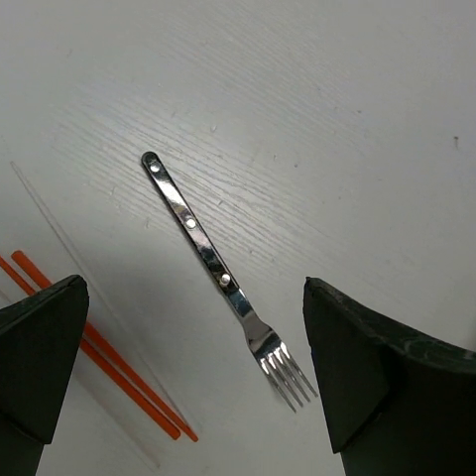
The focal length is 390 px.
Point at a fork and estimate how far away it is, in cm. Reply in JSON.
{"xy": [285, 376], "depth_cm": 29.9}
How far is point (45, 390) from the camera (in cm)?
11.3
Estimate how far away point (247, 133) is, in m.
0.284
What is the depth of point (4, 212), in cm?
25.9
